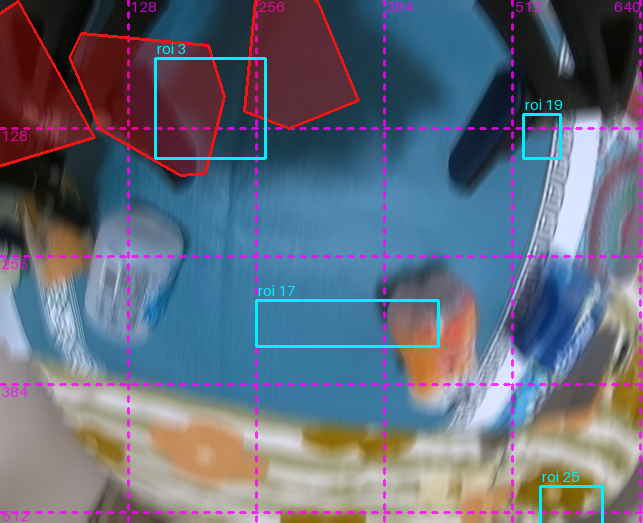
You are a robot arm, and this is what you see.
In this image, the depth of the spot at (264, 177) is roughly 19 cm.
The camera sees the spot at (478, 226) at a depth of 19 cm.
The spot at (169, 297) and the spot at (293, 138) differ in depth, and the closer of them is the spot at (293, 138).
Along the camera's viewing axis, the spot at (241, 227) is 20 cm out.
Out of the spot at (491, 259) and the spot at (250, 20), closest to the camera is the spot at (250, 20).
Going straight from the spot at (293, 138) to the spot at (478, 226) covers 14 cm.
